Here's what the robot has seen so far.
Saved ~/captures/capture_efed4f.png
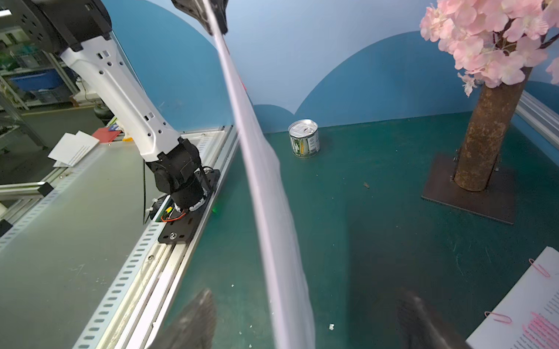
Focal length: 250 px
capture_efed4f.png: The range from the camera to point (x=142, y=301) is 46.1 centimetres.
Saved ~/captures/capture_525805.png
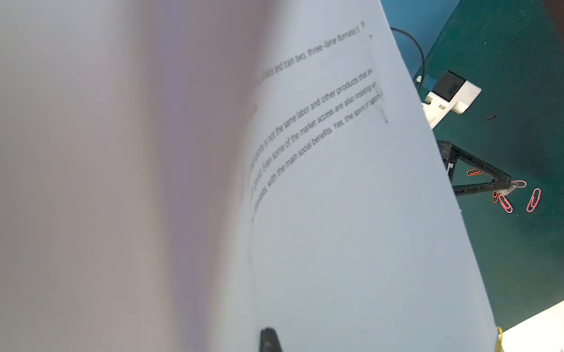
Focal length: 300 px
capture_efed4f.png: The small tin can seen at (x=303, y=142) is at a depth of 62.4 centimetres.
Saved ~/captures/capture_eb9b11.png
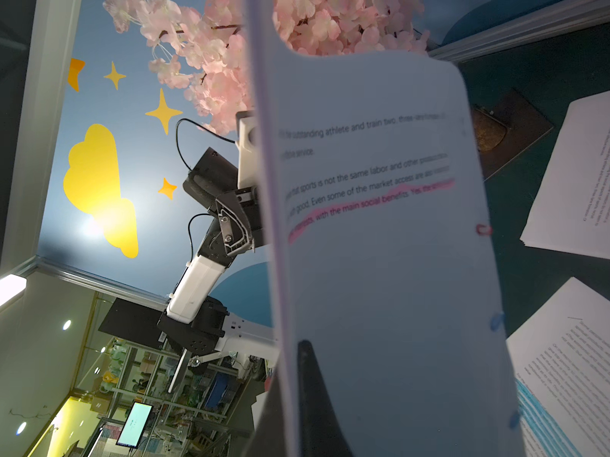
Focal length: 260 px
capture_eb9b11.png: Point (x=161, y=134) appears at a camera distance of 71.4 centimetres.
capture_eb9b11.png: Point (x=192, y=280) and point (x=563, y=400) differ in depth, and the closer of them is point (x=563, y=400).
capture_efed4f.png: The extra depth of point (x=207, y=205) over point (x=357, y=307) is 23.1 centimetres.
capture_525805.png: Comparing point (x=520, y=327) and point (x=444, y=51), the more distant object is point (x=444, y=51).
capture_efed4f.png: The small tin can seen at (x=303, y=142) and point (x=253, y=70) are 25.7 centimetres apart.
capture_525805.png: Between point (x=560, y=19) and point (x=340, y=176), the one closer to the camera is point (x=340, y=176).
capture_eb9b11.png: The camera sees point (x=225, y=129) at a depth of 40.8 centimetres.
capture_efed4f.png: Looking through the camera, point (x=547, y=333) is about 29.3 centimetres away.
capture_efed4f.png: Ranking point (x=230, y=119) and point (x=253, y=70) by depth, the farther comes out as point (x=230, y=119).
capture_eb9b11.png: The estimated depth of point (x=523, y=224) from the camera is 41.6 centimetres.
